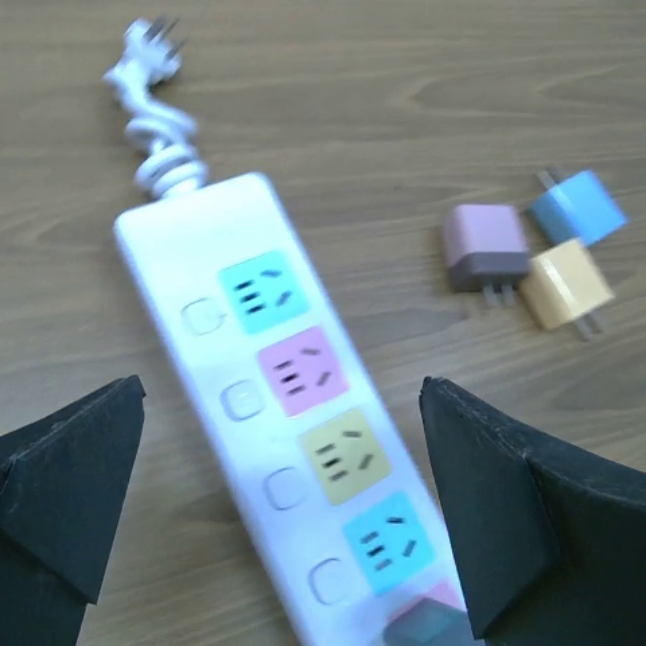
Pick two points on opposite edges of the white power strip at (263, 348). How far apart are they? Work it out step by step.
Actual span ≈ 21.1 cm
Endpoints: (191, 191), (389, 621)
Span in the image = √((389 − 191)² + (621 − 191)²) = 473 px
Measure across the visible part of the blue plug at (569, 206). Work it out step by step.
Actual span ≈ 4.5 cm
Endpoints: (541, 225), (602, 185)
Span in the image = √((602 − 541)² + (225 − 185)²) = 73 px
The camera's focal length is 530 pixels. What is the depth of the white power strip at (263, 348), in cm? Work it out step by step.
Distance = focal length × actual span / span in the image = 530 × 21.1 / 473 = 23.6 cm
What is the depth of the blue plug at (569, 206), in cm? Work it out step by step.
Distance = focal length × actual span / span in the image = 530 × 4.5 / 73 = 32.7 cm
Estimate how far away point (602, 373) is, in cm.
32.1
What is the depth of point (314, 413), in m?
0.236
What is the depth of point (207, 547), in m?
0.236
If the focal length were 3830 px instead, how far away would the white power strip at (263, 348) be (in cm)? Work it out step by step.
Distance = focal length × actual span / span in the image = 3830 × 21.1 / 473 = 170.9 cm
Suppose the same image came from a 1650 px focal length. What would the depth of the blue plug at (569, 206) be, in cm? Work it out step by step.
Distance = focal length × actual span / span in the image = 1650 × 4.5 / 73 = 101.7 cm
